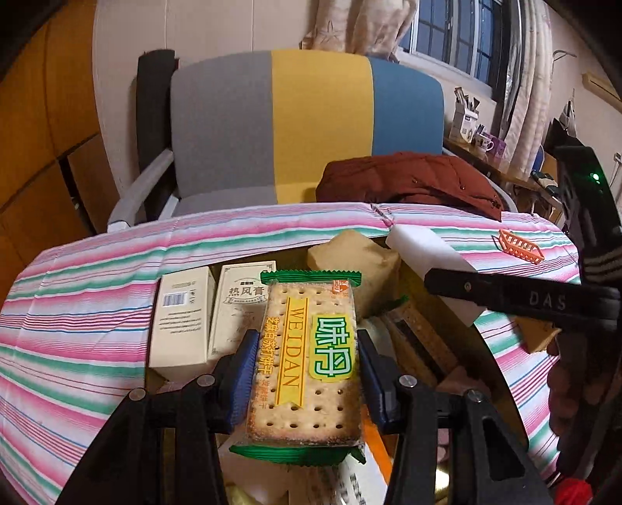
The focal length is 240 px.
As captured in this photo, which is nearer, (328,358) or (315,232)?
(328,358)

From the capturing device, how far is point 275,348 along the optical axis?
107mm

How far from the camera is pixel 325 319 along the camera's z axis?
0.386 ft

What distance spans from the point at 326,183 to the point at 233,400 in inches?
24.84

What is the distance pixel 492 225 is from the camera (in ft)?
1.34

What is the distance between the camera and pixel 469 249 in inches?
13.27

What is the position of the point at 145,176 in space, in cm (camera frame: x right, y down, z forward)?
(-47.0, -27.9, 54.7)

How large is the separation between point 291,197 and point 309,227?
48.4 cm

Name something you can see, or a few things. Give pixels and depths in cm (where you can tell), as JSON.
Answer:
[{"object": "orange clip", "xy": [519, 247]}, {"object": "cracker pack", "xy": [311, 361], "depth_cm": 10.1}, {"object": "tan sponge", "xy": [358, 264], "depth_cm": 17.9}]

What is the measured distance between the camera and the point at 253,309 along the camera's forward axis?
17.4 cm

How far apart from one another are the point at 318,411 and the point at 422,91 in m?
1.14

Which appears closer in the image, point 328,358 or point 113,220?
point 328,358

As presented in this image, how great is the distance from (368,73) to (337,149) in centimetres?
35.2

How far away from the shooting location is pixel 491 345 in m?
0.21

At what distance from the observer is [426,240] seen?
0.573ft

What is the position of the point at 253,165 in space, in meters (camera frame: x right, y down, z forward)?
(-0.188, -0.378, 0.782)

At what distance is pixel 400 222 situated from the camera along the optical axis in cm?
36.8

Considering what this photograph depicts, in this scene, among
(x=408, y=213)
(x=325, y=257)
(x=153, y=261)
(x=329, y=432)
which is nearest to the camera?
(x=329, y=432)
